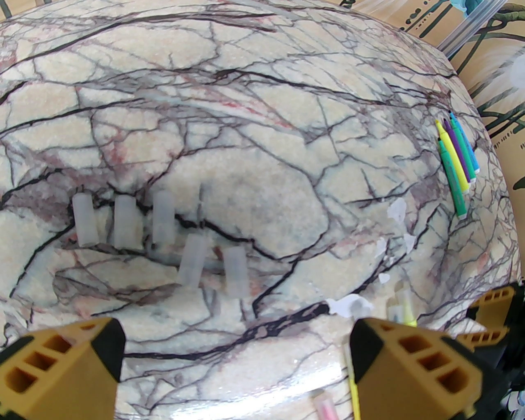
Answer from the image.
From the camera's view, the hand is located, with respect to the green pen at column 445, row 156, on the left.
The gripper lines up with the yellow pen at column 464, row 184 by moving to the right.
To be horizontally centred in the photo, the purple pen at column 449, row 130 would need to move left.
